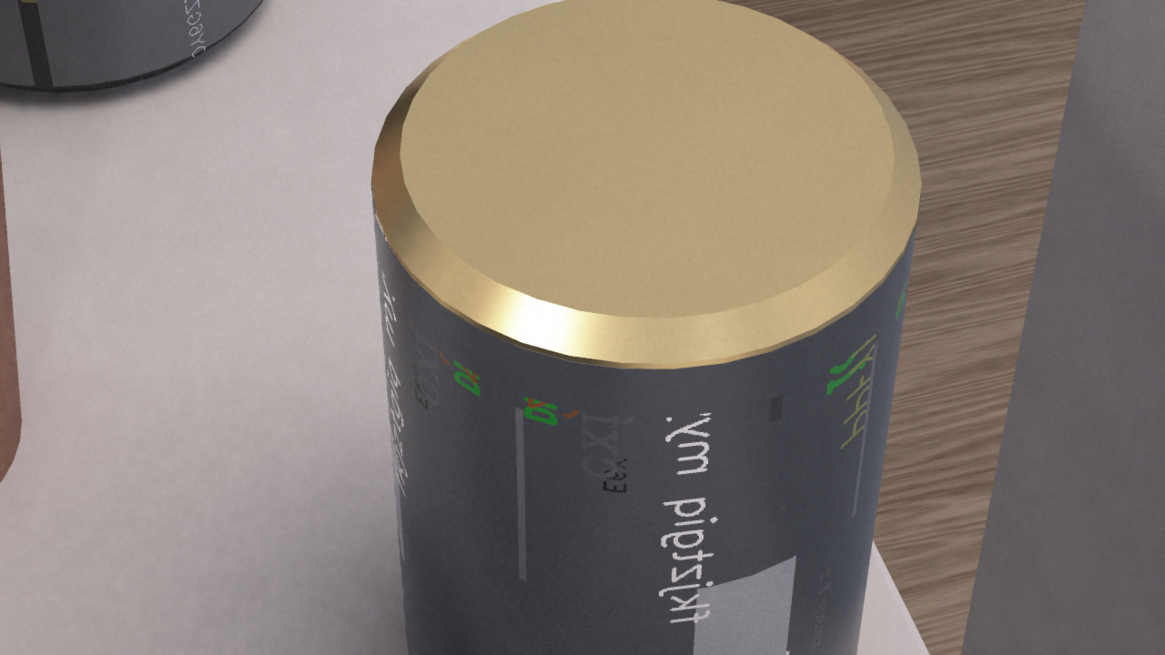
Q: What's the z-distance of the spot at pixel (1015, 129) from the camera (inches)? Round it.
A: 75
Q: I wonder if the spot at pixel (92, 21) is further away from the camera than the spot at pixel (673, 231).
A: yes
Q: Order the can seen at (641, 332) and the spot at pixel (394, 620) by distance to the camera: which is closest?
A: can seen at (641, 332)
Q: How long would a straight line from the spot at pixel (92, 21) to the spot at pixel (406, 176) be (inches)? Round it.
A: 7
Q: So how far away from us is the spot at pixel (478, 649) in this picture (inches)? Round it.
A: 14
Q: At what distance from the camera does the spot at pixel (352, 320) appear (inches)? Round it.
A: 18
